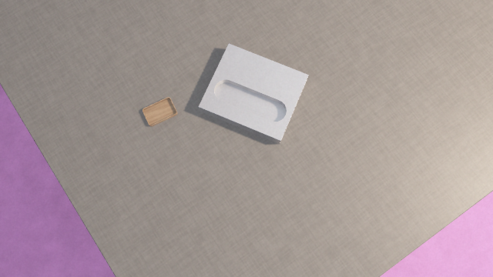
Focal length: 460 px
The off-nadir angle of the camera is 14°.
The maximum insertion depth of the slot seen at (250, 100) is 0.020 meters.
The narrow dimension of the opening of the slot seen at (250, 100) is 0.054 meters.
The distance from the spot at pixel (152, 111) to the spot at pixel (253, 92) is 0.247 meters.
